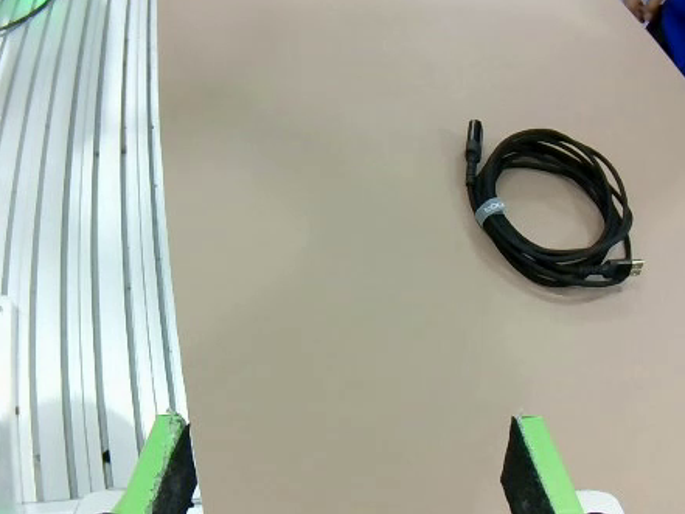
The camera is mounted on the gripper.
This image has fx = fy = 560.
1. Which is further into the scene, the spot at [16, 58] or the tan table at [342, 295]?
the spot at [16, 58]
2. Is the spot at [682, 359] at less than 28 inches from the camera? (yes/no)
yes
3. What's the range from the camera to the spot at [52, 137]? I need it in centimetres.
55.9 centimetres
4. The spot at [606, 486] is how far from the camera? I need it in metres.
0.299 metres
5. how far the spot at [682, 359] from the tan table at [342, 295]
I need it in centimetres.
25.7 centimetres
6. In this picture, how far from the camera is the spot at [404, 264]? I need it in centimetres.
36.1 centimetres
